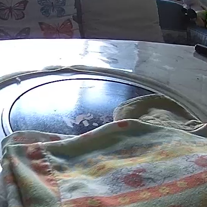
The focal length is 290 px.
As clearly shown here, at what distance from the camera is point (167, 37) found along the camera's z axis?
2.207 metres

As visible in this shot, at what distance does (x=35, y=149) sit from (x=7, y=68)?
9.38 inches

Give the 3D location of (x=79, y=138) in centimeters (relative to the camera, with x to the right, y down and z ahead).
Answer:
(-2.0, 2.9, 24.2)

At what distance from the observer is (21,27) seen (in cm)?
169.1

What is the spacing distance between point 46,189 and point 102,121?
14.6 cm

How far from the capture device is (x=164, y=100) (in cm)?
33.5

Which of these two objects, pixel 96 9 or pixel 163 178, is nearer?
pixel 163 178

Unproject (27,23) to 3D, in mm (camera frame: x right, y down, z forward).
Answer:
(-441, -509, 1705)

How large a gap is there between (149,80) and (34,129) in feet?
0.764

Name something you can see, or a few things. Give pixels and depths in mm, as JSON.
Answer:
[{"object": "round dark inset", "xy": [59, 101], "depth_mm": 345}, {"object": "green fleece garment", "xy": [156, 188], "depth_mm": 197}]

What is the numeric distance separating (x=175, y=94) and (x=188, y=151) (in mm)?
201

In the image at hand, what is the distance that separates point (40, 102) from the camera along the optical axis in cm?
33.9

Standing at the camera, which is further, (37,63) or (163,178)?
(37,63)

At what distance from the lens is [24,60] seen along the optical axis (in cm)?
46.3

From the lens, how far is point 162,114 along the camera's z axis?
12.23 inches

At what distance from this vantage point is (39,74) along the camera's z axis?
1.359 ft

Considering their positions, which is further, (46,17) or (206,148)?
(46,17)

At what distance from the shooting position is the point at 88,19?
6.228 ft
